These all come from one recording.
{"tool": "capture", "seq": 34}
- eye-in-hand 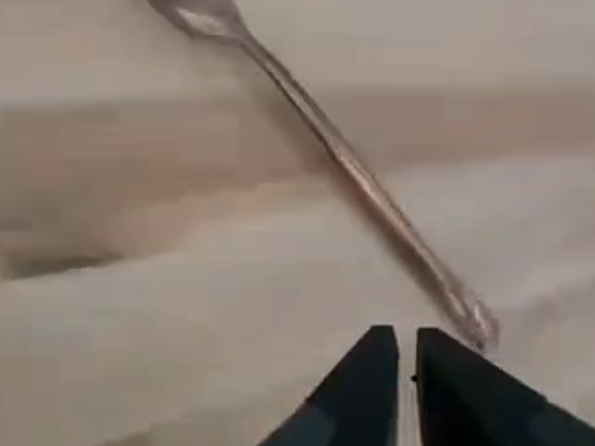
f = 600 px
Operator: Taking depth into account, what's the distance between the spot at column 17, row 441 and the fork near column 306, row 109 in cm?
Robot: 11.8 cm
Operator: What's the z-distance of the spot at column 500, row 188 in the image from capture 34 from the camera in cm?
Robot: It's 22.0 cm away.
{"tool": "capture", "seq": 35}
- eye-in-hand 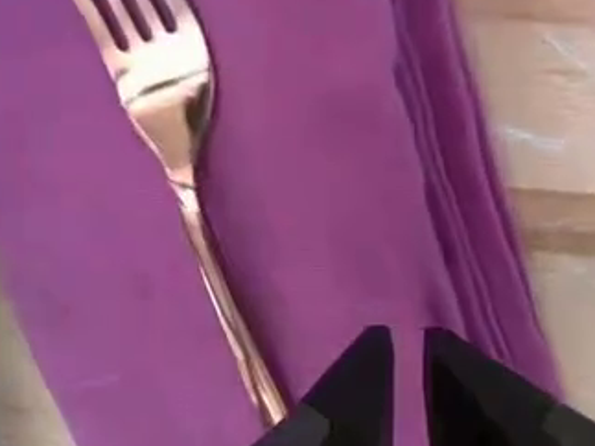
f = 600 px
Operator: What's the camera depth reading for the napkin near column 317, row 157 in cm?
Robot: 11.8 cm or so.
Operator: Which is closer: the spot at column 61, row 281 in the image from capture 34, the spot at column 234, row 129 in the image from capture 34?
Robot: Closer: the spot at column 61, row 281 in the image from capture 34
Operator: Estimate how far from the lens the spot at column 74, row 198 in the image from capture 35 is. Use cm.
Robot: Somewhere near 13.7 cm.
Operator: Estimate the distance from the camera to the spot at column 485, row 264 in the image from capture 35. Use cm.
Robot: Its depth is about 11.5 cm.
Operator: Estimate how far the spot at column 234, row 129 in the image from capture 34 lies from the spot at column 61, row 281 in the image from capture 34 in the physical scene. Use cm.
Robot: Estimated: 6.2 cm.
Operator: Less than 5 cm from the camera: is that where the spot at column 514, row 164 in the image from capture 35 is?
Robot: no
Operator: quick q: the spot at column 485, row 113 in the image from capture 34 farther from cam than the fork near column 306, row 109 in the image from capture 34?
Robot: yes
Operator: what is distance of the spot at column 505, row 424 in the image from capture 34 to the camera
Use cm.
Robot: 6.6 cm.
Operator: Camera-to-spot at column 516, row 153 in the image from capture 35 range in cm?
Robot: It's roughly 11.3 cm from the lens.
